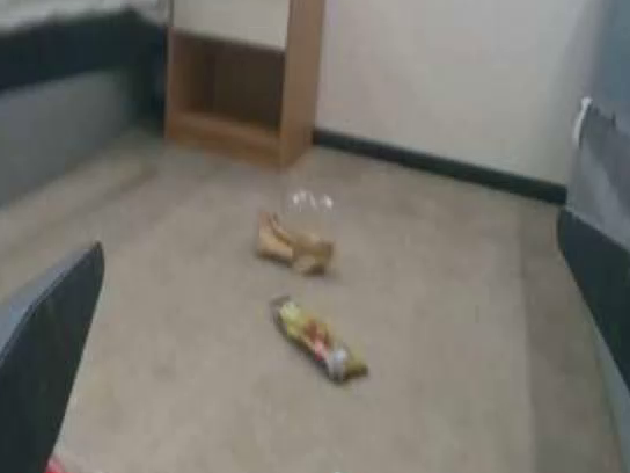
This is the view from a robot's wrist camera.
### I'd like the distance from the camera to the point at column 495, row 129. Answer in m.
around 1.802 m

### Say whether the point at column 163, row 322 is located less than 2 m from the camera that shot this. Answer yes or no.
yes

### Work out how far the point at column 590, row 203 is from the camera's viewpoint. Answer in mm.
around 1161 mm

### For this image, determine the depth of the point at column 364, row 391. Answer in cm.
around 89.6 cm

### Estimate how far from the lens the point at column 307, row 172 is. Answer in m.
around 1.738 m

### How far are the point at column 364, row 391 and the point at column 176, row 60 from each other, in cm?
around 113.6 cm

